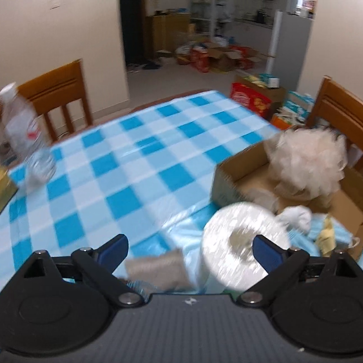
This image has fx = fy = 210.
the toilet roll near x=237, y=246 depth (from camera) (metres): 0.19
the grey pouch near x=159, y=267 depth from viewpoint (metres): 0.25
3D distance between the grey pouch near x=159, y=267 and the box near x=226, y=178 (metres): 0.15
the spot at x=239, y=59 depth value (metres): 2.78
distance from the toilet roll near x=237, y=246 to the spot at x=259, y=71 (metres): 3.46
the spot at x=259, y=71 depth value (metres): 2.87
sensor-to-spot at x=235, y=81 distance (metres): 1.76
